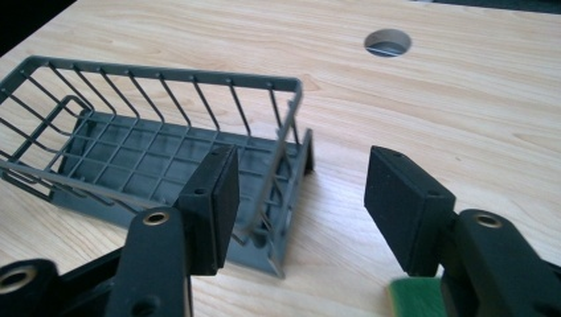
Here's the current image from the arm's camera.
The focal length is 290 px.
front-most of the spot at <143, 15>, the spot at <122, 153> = The spot at <122, 153>.
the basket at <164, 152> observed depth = 9.4 inches.
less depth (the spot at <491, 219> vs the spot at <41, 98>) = The spot at <491, 219>.
